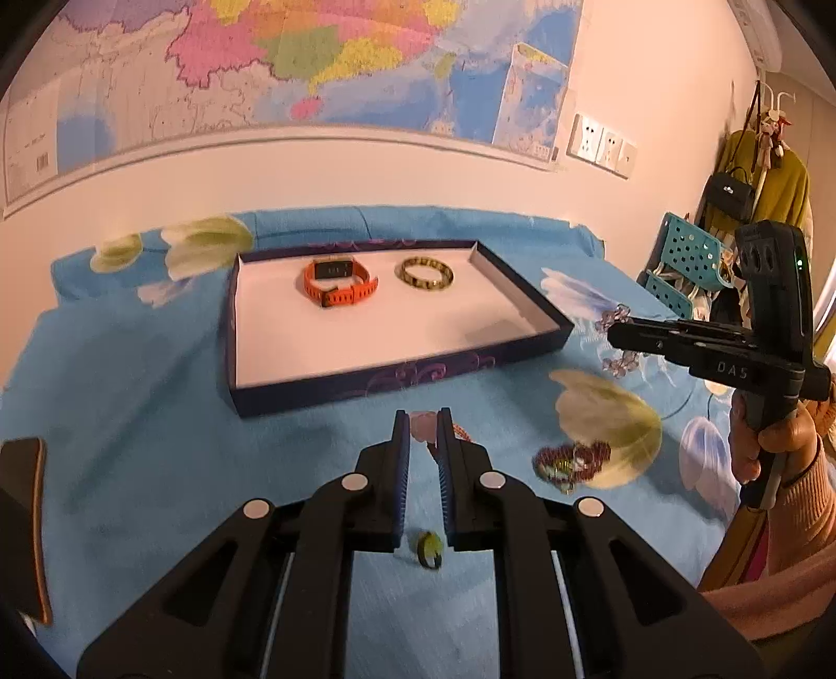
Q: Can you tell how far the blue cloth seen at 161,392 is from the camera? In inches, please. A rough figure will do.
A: 7 inches
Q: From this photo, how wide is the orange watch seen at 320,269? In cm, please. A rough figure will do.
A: 7 centimeters
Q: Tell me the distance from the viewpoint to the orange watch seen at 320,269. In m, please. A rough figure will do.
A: 0.31 meters
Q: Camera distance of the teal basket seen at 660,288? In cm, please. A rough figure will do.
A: 83 centimeters
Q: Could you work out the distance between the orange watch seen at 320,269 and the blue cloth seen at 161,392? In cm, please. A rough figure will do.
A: 20 centimeters
